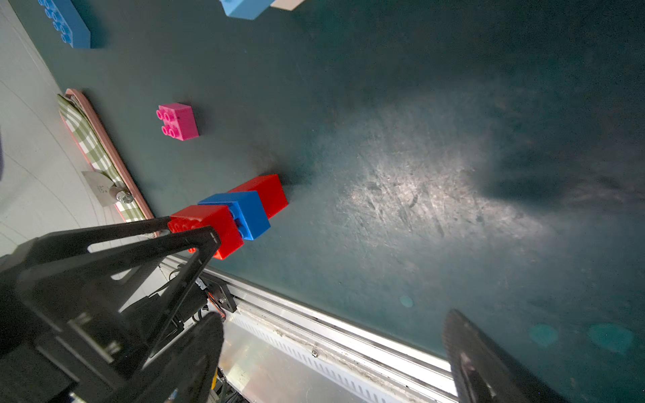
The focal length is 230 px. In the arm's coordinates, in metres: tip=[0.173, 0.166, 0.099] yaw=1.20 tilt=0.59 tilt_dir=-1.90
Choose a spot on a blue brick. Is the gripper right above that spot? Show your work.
Blue brick: pixel (243, 202)
Spot straight below the gripper: (399, 219)
Error right in the picture ≈ -0.104 m
Error up in the picture ≈ 0.007 m
Picture right, in the arm's axes = (cos(yaw), sin(yaw)) = (cos(1.20), sin(1.20)) = (0.362, 0.932)
Picture up, in the arm's axes = (-sin(yaw), cos(yaw)) = (-0.932, 0.362)
Move = error right * picture right + error up * picture up = -0.104 * (0.362, 0.932) + 0.007 * (-0.932, 0.362) = (-0.044, -0.094) m
New position = tip + move = (0.173, 0.166) + (-0.044, -0.094) = (0.129, 0.072) m
Length of the move = sqrt((-0.044)^2 + (-0.094)^2) = 0.104 m
Lined up (within 0.02 m)? 0.104 >= 0.02, so no
